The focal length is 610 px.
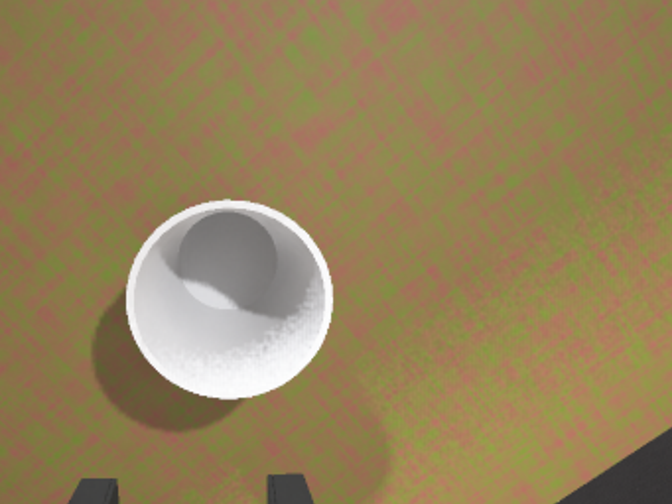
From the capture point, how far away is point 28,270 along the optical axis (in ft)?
1.04

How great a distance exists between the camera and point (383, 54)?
331 mm

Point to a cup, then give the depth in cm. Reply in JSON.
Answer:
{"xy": [229, 300], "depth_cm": 33.7}

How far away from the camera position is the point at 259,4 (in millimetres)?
315

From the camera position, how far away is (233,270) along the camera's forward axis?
0.33 metres

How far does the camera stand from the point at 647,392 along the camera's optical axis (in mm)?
400

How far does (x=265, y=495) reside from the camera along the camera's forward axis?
1.215 feet

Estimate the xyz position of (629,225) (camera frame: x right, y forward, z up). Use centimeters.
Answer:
(15.7, 37.5, 1.1)

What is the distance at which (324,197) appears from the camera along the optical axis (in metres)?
0.34

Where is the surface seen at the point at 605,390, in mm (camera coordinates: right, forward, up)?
(160, 395, -87)

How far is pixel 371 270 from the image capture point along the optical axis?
35.3cm
